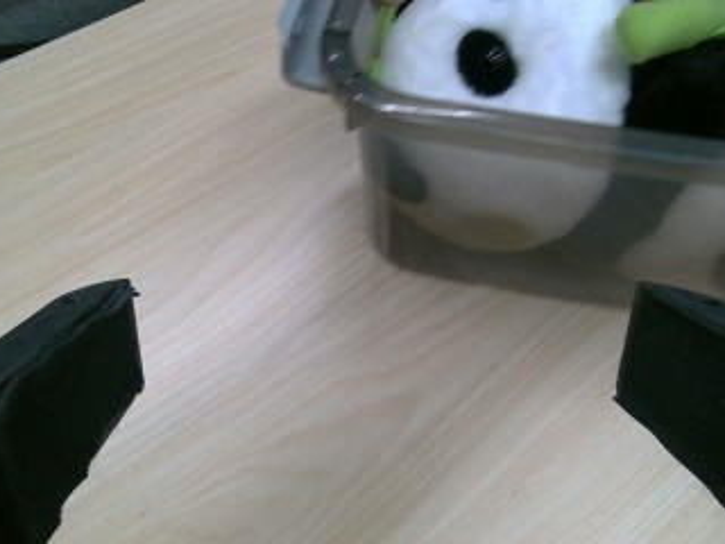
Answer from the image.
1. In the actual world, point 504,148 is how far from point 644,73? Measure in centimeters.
7.2 cm
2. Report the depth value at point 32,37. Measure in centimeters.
127.0 cm
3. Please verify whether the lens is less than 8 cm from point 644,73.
no
